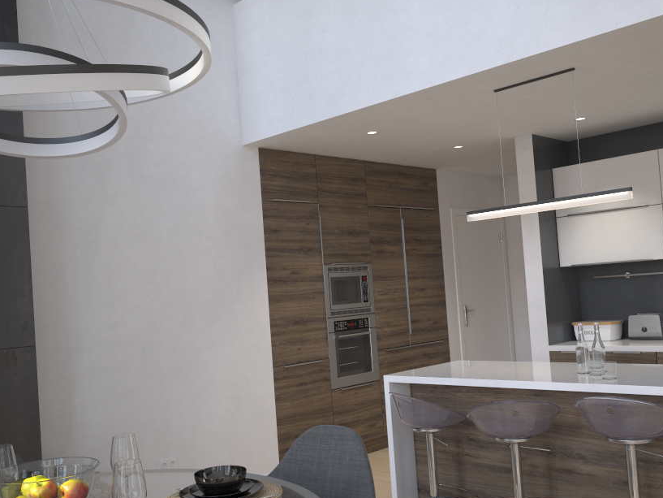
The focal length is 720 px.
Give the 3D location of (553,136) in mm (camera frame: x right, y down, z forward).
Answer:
(1772, -901, 5810)

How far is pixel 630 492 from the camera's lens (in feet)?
10.7

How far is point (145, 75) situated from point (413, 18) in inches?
107

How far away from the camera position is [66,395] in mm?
4173

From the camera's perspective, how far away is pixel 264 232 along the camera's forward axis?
5385 mm

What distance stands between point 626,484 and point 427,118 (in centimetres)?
257

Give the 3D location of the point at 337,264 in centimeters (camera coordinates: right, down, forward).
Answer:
(5, 13, 590)

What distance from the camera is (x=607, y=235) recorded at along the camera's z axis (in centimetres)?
553

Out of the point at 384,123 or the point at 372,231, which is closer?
the point at 384,123

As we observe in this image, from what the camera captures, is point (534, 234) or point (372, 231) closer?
point (534, 234)

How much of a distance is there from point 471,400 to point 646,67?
2.11 metres

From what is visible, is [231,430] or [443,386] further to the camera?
[231,430]

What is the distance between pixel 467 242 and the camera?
7.29 meters

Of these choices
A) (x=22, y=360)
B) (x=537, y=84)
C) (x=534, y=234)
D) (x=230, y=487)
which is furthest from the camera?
(x=534, y=234)

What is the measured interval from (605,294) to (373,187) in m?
2.12

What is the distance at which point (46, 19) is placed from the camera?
432cm

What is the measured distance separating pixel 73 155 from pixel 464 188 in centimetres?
562

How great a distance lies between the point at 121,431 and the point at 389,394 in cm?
168

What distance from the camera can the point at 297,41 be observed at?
16.1 ft

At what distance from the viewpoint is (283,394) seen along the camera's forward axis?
5.37 metres

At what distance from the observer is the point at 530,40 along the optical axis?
145 inches

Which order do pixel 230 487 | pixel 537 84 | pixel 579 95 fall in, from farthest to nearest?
pixel 579 95
pixel 537 84
pixel 230 487

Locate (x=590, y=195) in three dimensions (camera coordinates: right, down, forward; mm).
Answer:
(1386, -286, 3883)
